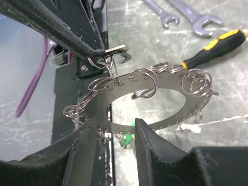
Need the left-right offset of the screwdriver at x=214, y=48 wrt the fingertips.
[A] right by 5.8 inches
[B] left by 5.8 inches
[A]
depth of the screwdriver at x=214, y=48
[A] 6.5 inches
[B] 11.5 inches
[B]
